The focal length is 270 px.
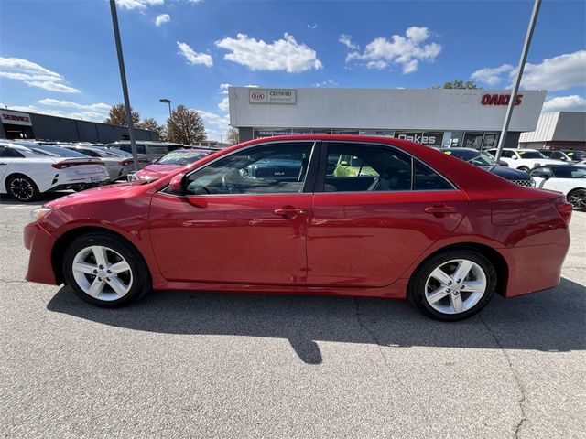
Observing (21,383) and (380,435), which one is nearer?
(380,435)

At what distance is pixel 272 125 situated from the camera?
822 inches

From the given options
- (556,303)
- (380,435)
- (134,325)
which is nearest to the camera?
(380,435)

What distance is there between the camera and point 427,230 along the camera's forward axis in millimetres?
2307

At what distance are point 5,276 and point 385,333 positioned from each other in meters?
4.31

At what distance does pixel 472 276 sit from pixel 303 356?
5.59ft

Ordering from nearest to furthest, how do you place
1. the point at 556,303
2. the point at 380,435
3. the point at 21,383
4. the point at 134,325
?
the point at 380,435 < the point at 21,383 < the point at 134,325 < the point at 556,303

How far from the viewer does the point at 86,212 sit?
8.06 ft

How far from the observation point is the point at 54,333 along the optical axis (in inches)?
91.2

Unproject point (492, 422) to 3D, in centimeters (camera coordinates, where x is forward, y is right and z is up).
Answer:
(163, 119, -121)

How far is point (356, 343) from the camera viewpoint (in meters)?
2.28

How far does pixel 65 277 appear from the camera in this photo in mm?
2652

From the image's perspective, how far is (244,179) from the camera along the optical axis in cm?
254

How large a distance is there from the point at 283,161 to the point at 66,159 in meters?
7.65

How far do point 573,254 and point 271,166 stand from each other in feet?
16.7

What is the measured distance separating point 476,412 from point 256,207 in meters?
2.04

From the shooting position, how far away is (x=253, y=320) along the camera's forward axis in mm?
2545

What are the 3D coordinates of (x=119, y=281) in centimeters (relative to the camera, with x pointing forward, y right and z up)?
(263, -166, -59)

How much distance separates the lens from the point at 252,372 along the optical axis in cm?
197

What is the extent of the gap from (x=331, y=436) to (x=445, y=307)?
1633mm

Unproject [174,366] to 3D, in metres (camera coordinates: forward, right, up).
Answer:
(2.01, -0.87, -1.08)

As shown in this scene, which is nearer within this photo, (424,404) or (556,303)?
(424,404)

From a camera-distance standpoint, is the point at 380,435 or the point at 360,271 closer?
the point at 380,435
